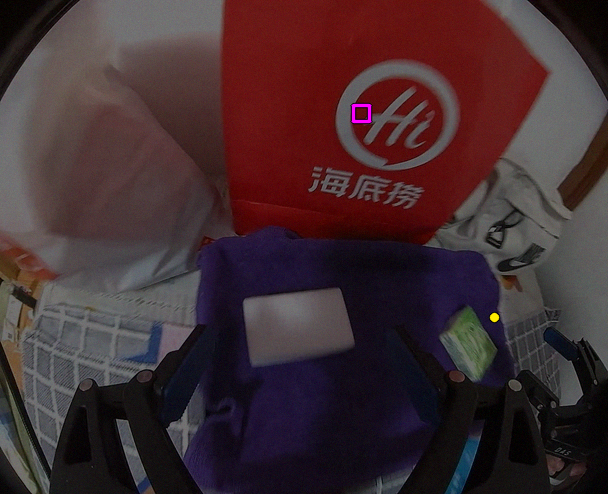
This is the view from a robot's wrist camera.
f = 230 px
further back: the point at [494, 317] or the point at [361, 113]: point at [494, 317]
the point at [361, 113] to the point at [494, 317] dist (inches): 11
